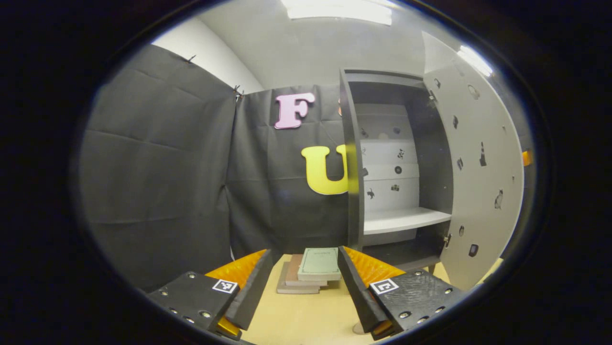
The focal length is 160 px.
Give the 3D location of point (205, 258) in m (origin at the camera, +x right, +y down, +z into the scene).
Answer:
(-0.604, 0.582, 0.636)

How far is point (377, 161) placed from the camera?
720mm

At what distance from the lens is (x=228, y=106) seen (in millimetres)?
1072

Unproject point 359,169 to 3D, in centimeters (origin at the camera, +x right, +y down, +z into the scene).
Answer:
(16.4, -1.2, 43.9)

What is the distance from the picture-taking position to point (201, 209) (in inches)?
28.73

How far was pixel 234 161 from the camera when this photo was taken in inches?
40.42

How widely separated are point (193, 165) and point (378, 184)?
103.7cm

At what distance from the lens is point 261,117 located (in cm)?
110.3

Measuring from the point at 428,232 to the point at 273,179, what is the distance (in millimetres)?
974

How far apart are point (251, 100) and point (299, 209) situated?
3.665 ft

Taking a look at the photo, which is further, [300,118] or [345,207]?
[300,118]

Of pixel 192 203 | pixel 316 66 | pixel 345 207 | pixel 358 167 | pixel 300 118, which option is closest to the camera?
pixel 358 167

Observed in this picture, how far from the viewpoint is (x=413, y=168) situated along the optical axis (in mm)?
669

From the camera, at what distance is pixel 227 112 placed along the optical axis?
1060mm

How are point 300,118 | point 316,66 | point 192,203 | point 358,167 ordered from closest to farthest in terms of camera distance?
point 358,167 → point 192,203 → point 300,118 → point 316,66

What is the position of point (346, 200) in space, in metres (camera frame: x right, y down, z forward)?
(0.251, 0.185, 0.898)

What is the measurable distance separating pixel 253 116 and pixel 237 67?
1.622 metres

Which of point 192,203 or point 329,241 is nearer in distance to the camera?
point 192,203

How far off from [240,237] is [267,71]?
2961mm

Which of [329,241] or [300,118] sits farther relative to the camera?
[300,118]

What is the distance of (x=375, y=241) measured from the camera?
2.195 feet

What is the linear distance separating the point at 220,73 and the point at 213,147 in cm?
138.1

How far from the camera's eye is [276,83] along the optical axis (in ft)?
8.484
